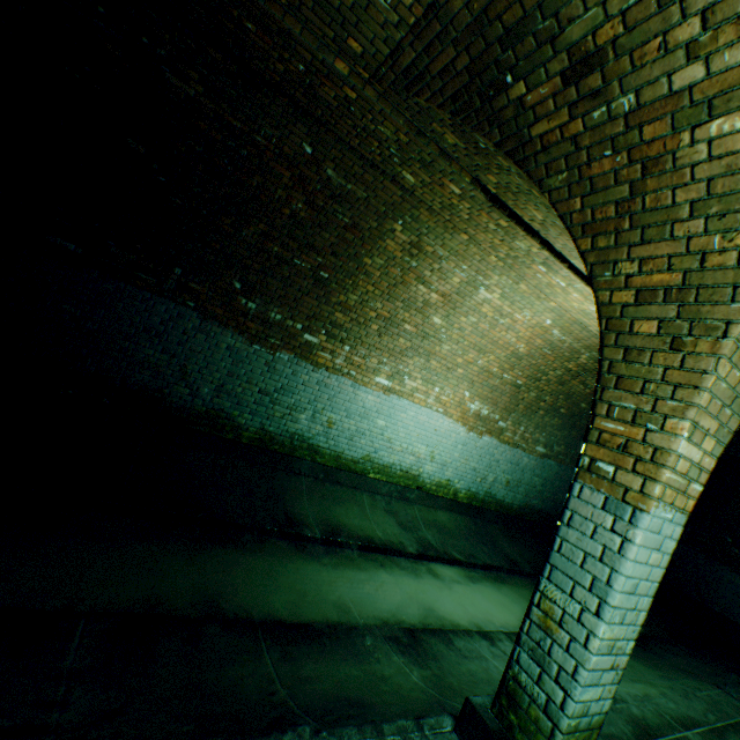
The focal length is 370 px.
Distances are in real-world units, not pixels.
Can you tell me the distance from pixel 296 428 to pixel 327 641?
11.5ft

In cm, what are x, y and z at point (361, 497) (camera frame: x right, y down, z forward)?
(-16, 233, 675)

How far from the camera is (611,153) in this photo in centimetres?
229

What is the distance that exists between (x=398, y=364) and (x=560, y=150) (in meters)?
4.74

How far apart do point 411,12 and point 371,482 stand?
6.48 meters

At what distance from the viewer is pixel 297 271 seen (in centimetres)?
573

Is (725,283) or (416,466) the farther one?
(416,466)

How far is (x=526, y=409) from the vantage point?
871 centimetres

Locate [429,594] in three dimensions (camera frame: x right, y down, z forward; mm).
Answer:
(820, 3096, 5094)

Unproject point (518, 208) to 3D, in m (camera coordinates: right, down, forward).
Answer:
(1.68, -1.82, 4.18)

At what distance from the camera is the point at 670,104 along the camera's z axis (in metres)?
1.96

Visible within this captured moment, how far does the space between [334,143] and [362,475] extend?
5.37 m

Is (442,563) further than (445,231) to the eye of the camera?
Yes

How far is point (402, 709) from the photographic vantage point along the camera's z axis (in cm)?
252

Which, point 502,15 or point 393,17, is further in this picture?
point 393,17

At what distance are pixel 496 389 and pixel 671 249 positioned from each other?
20.2 ft

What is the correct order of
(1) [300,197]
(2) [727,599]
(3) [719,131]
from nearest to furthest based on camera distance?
1. (3) [719,131]
2. (1) [300,197]
3. (2) [727,599]

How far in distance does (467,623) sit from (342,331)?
4.59m

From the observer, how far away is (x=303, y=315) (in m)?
6.03

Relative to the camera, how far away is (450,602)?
5109mm

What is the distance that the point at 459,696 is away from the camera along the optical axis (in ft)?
9.72

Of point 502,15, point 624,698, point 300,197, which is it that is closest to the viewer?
point 502,15

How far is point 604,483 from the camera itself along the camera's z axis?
228cm
